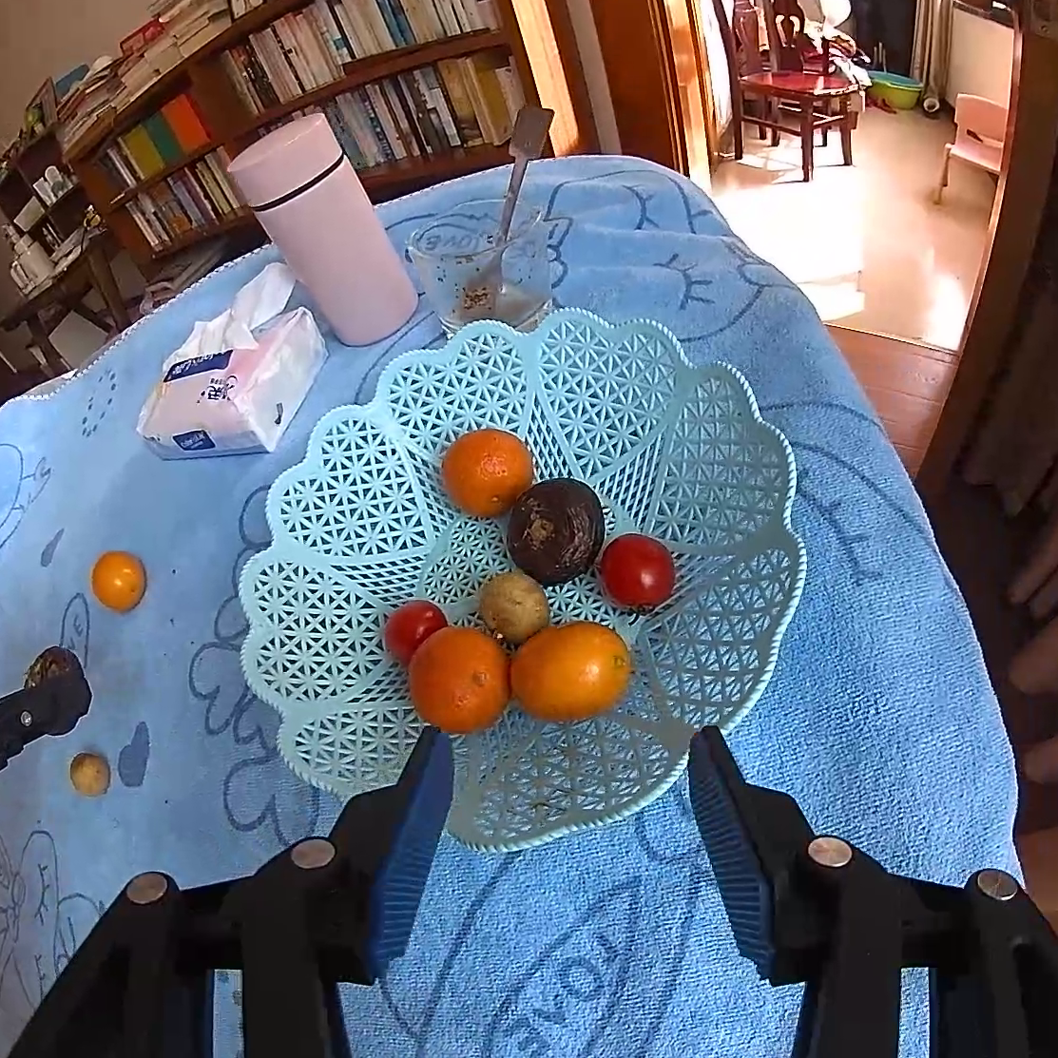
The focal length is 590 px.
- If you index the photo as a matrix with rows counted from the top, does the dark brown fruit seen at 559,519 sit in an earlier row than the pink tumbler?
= no
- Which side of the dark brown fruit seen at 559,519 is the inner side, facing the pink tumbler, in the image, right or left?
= left
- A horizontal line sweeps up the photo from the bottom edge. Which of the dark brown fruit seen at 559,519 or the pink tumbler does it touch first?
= the dark brown fruit
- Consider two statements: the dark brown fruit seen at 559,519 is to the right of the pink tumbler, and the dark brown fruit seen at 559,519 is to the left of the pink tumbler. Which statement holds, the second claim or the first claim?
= the first claim
